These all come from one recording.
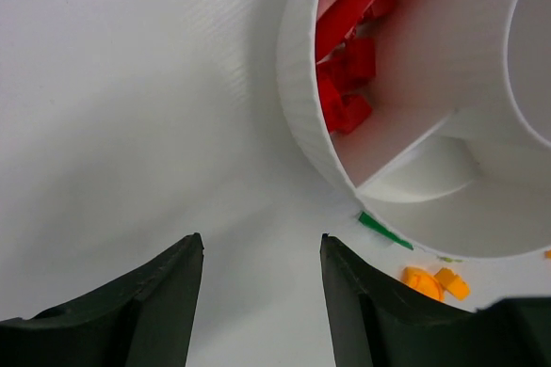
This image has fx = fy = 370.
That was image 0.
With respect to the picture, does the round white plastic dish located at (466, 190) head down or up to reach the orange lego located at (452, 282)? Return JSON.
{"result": "down"}
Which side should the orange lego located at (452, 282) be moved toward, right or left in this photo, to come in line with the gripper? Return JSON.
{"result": "left"}
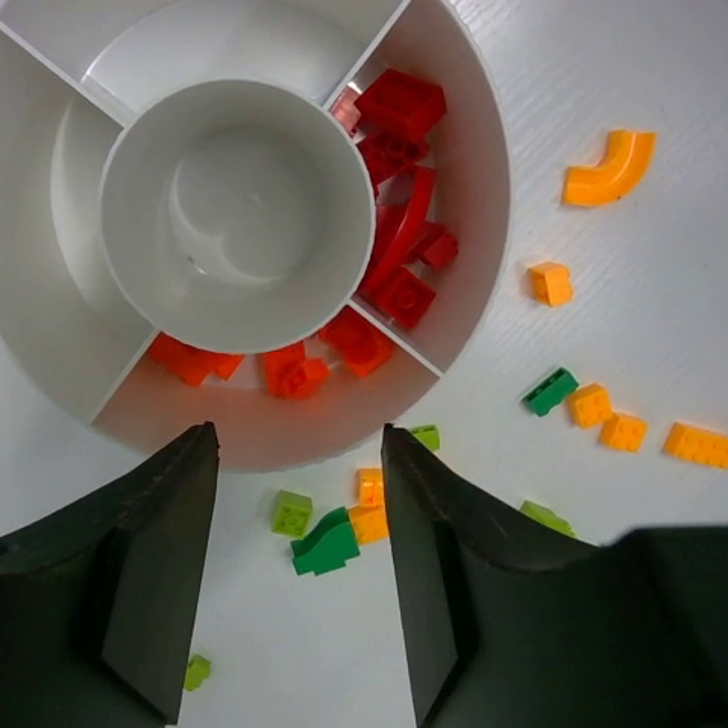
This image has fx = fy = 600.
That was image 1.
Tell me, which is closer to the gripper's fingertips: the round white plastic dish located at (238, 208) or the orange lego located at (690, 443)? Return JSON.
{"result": "round white plastic dish"}
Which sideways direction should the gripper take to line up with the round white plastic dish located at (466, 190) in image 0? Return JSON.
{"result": "right"}
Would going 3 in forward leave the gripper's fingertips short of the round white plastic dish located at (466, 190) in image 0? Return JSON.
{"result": false}
